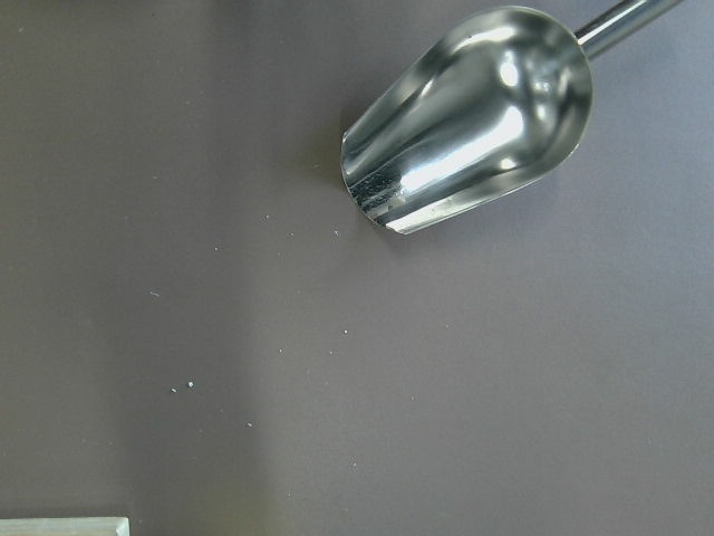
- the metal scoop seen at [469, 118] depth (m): 0.30
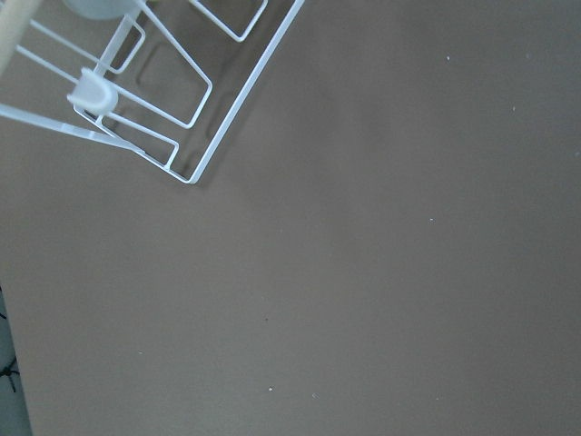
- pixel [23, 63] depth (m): 0.40
